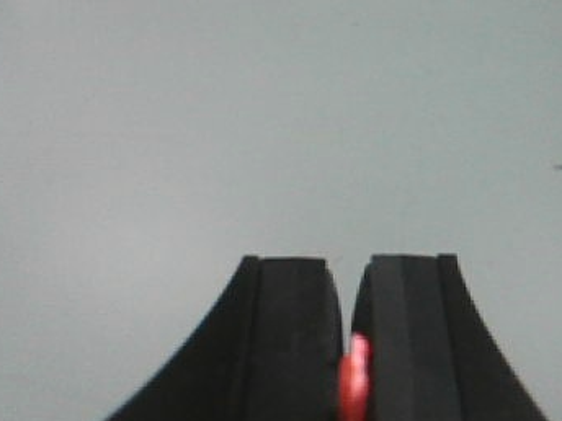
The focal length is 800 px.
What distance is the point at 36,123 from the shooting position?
165.7cm

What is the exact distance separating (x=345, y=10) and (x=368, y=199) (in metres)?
0.546

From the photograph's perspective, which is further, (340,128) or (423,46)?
(423,46)

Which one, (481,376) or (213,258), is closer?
(481,376)

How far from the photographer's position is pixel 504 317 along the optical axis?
1.223 meters

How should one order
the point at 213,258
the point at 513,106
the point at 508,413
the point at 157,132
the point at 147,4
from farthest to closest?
the point at 147,4 > the point at 157,132 > the point at 513,106 > the point at 213,258 > the point at 508,413

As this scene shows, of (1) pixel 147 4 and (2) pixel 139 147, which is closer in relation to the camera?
(2) pixel 139 147

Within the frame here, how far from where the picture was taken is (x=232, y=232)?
1.403m

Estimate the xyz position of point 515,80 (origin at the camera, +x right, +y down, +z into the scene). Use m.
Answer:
(0.457, -0.251, 1.529)

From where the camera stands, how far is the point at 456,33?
1.642m

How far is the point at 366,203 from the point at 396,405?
1296 mm

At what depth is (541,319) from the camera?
1211 millimetres

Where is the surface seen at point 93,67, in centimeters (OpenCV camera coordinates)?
(-40.0, -30.7, 174.4)

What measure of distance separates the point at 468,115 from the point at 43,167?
2.651 ft

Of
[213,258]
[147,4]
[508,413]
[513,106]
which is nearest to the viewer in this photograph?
[508,413]

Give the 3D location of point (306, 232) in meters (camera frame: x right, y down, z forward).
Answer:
(0.043, 0.037, 1.379)

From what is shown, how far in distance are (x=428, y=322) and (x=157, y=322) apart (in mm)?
1222

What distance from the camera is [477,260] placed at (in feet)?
4.234

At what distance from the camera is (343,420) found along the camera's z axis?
110 millimetres

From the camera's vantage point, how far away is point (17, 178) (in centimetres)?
156.4

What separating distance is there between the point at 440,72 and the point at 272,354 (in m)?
1.523

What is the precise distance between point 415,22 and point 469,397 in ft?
5.430

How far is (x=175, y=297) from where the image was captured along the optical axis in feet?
4.388
